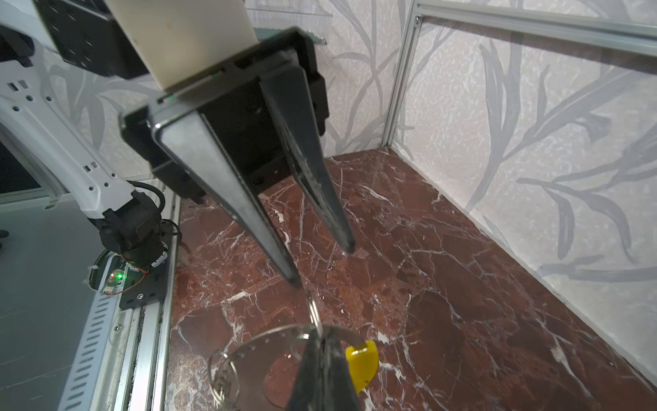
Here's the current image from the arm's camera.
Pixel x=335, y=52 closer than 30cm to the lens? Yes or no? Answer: no
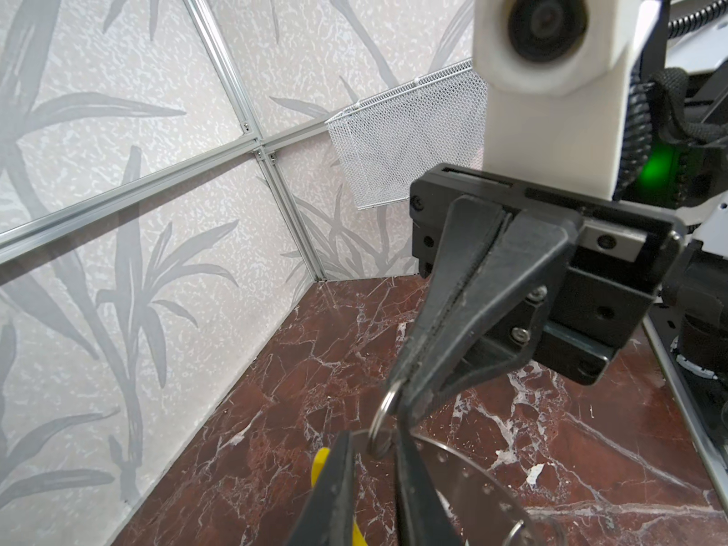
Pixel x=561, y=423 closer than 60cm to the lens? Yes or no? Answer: yes
